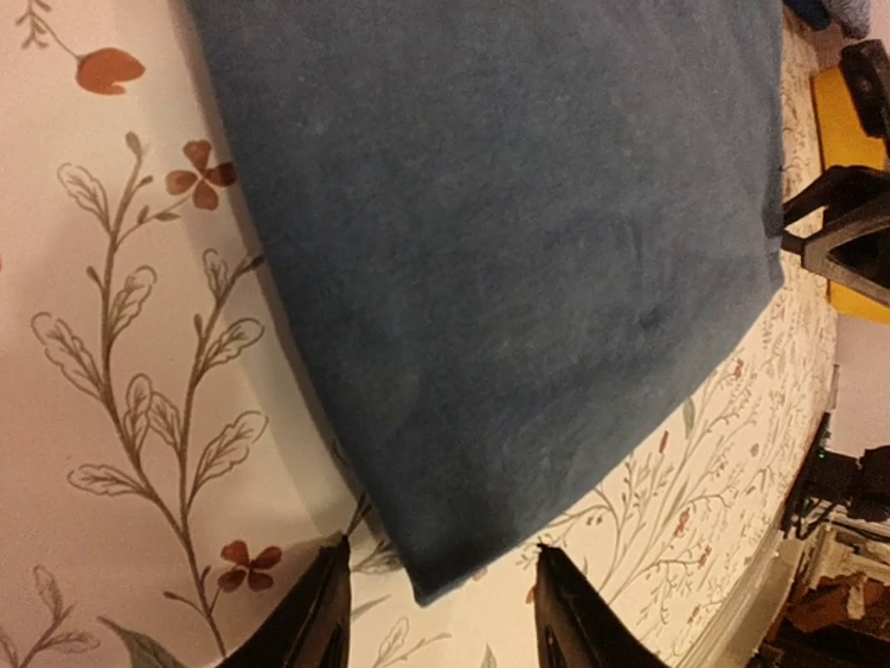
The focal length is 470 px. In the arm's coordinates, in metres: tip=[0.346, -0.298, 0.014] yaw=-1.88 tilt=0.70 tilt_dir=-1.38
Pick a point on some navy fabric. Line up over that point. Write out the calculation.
Navy fabric: at (515, 202)
Going straight down, the gripper lands at: (415, 546)
Error right in the image ≈ 0.026 m
Error up in the image ≈ 0.079 m
Image right, in the arm's axes = (cos(yaw), sin(yaw)) = (cos(-1.88), sin(-1.88)) = (-0.304, -0.953)
Image up, in the arm's axes = (-sin(yaw), cos(yaw)) = (0.953, -0.304)
Move = error right × image right + error up × image up = 0.026 × (-0.304, -0.953) + 0.079 × (0.953, -0.304) = (0.067, -0.049) m
New position = tip + move = (0.346, -0.298) + (0.067, -0.049) = (0.413, -0.347) m
Distance to move = √(0.067² + (-0.049)²) = 0.083 m
Already lined up (within 0.02 m)? 0.083 ≥ 0.02, so no
